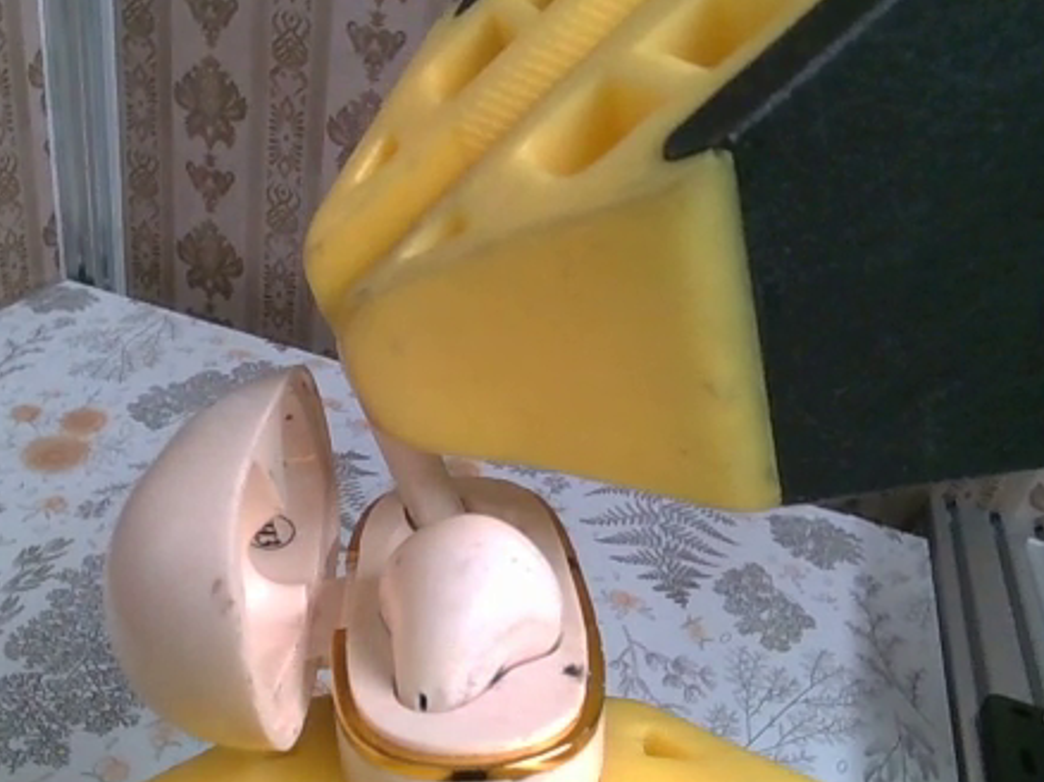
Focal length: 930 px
Question: If a laser dot intended for the cream-white seated earbud @ <470, 601> fell on the lid @ <225, 542>, would the dot be off to the left or right of where it should be?
A: right
B: left
Answer: B

Question: If this photo were rotated 180 degrees, would the cream-white seated earbud @ <470, 601> end up to the left or right of the lid @ <225, 542>?
A: right
B: left
Answer: B

